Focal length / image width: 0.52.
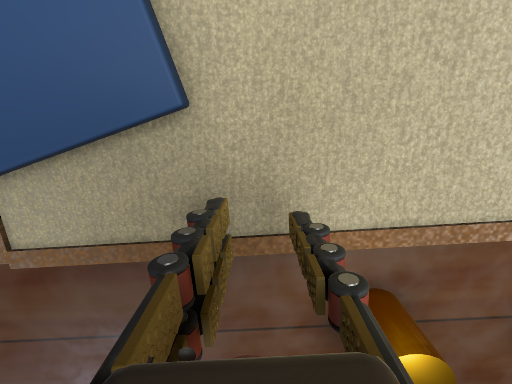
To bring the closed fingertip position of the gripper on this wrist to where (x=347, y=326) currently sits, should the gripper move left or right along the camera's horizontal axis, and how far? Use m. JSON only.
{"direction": "right", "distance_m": 0.028}

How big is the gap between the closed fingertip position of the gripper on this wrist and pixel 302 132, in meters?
0.088

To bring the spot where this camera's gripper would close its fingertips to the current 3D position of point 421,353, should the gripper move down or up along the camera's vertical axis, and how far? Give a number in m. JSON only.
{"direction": "down", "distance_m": 0.077}

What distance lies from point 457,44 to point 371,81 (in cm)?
6.0

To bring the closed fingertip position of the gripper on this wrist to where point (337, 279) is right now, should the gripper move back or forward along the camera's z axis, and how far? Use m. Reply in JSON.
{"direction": "back", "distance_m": 0.062}

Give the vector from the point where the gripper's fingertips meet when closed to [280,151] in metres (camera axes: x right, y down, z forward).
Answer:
(0.016, -0.059, 0.041)

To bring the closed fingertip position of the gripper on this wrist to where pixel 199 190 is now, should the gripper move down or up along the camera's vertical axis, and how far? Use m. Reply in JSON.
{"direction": "up", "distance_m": 0.030}

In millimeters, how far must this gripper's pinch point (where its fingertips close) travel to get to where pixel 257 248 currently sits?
61

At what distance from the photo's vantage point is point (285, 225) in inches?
8.80

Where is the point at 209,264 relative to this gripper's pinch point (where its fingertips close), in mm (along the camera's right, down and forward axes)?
(-23, 2, -48)

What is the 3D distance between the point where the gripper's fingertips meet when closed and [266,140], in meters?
0.078

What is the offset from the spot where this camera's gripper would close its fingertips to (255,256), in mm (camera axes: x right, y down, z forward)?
(-3, 28, 75)

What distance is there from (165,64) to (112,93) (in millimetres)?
40

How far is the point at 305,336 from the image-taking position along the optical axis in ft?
0.864

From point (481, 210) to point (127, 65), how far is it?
281mm

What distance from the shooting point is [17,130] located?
0.186m

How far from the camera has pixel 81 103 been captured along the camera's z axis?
181 millimetres

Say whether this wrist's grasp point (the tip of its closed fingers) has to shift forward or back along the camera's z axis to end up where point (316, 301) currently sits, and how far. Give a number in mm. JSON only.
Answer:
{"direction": "back", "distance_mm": 55}

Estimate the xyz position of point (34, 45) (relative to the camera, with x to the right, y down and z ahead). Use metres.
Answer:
(-0.139, -0.092, 0.172)

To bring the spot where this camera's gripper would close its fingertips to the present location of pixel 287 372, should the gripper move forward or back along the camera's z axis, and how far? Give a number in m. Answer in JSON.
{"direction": "back", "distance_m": 0.139}
